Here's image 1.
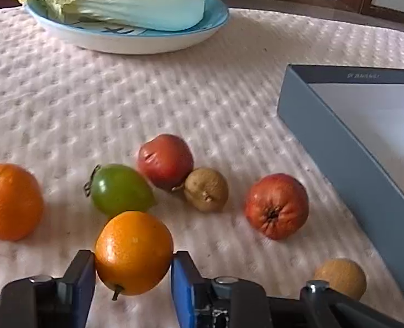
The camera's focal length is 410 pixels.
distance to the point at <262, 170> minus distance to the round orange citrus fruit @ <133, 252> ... 0.124 m.
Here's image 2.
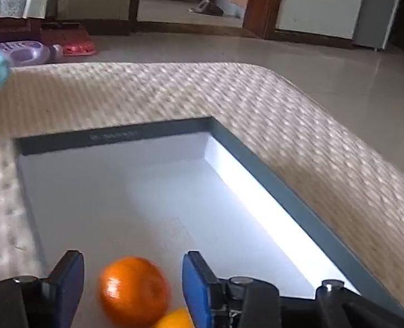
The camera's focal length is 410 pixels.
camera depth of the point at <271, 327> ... 0.079 m.
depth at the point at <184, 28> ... 2.520 m.
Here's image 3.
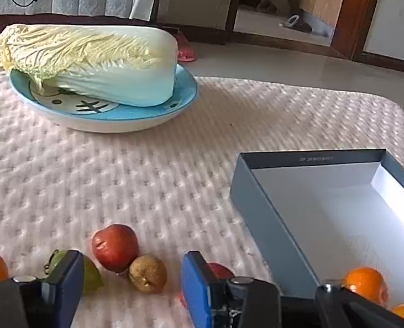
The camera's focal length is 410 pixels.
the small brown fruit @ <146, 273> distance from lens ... 0.241 m.
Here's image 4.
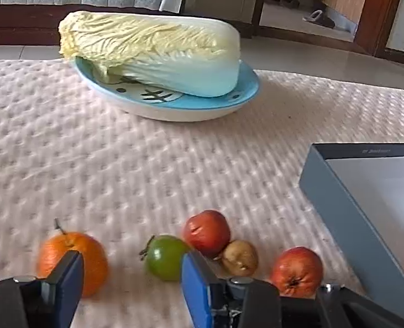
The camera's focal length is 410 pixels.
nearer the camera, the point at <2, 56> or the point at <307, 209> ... The point at <307, 209>.
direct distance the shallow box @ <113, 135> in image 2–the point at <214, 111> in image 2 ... 0.180 m.
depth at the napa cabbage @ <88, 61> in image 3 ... 0.388 m.
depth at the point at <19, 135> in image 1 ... 0.246 m.
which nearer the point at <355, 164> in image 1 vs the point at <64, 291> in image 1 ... The point at <64, 291> in image 1.
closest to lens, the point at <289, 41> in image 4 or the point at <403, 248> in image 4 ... The point at <403, 248> in image 4.
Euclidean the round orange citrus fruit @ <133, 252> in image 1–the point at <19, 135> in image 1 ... 0.152 m.
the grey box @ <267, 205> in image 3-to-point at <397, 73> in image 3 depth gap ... 2.446 m.
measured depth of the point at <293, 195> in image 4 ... 0.347 m.
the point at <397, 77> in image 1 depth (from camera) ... 0.340 m.
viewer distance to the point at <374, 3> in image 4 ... 2.498 m.
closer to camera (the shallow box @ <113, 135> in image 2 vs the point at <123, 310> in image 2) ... The point at <123, 310> in image 2.
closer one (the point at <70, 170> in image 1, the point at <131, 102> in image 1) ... The point at <70, 170> in image 1.
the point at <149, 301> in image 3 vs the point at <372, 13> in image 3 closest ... The point at <149, 301> in image 3.
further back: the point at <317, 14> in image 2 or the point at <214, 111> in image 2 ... The point at <317, 14> in image 2.
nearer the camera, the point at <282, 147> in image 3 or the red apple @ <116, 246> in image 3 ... The red apple @ <116, 246> in image 3.
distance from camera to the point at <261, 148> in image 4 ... 0.398 m.
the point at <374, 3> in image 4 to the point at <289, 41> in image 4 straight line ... 0.730 m.
